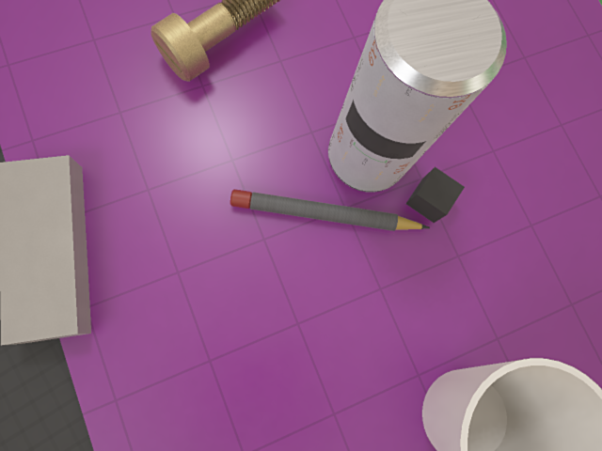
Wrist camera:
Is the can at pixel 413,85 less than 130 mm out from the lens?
no
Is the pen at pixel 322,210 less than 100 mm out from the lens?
no
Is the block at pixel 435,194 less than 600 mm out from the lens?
yes
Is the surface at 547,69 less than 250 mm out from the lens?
no
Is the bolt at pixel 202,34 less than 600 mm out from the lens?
yes
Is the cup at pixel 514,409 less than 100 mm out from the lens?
no
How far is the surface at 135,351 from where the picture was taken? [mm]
268 mm
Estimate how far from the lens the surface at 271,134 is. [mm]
304 mm
